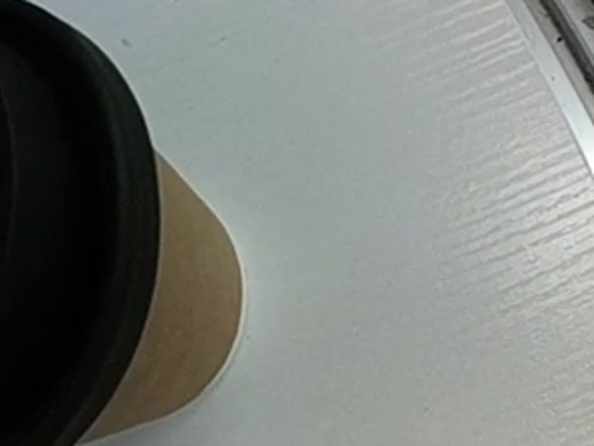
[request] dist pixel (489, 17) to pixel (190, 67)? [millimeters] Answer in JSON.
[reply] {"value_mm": 89}
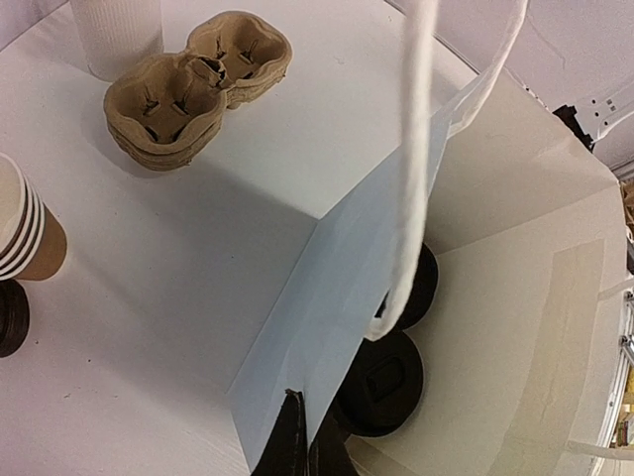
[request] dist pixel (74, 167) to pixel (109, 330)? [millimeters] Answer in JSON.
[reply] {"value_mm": 181}
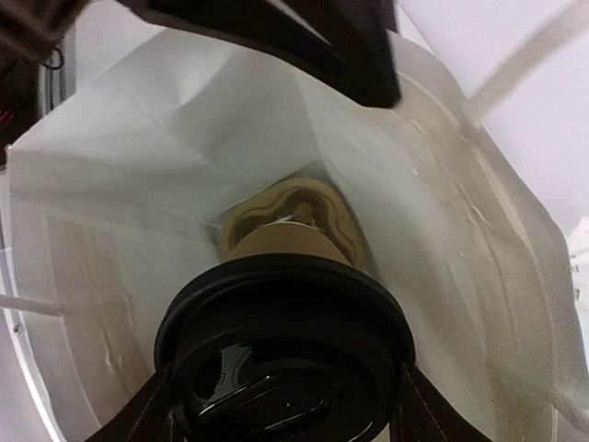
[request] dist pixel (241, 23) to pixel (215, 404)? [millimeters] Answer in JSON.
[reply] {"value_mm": 107}
